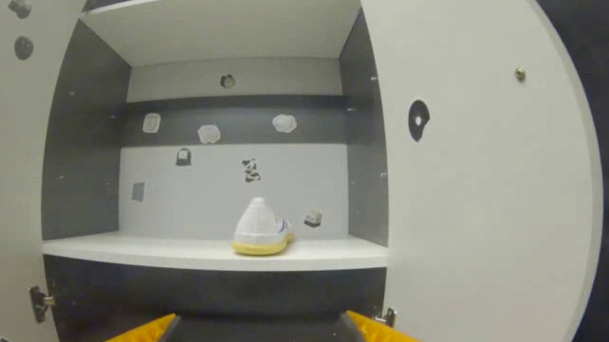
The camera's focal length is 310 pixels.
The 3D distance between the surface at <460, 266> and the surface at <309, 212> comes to 17.3 inches.
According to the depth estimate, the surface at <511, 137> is 6.1 inches from the camera.
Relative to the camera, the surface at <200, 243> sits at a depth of 18.4 inches.
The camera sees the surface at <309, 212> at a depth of 24.7 inches.
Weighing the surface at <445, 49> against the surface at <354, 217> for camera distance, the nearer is the surface at <445, 49>.
